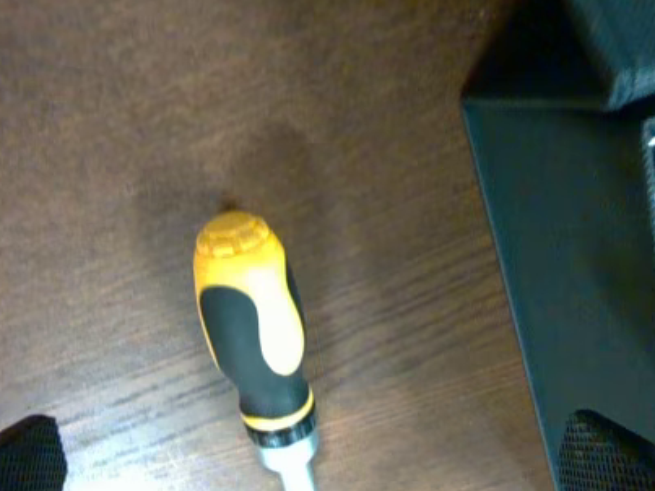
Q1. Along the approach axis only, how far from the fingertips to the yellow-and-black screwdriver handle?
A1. 0.05 m

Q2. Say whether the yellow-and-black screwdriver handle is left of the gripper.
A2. Yes

